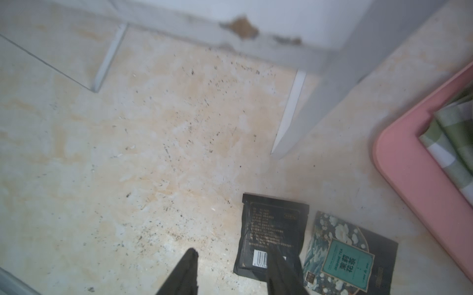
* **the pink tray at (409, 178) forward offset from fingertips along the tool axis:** 9.2 cm.
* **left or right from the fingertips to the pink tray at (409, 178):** Right.
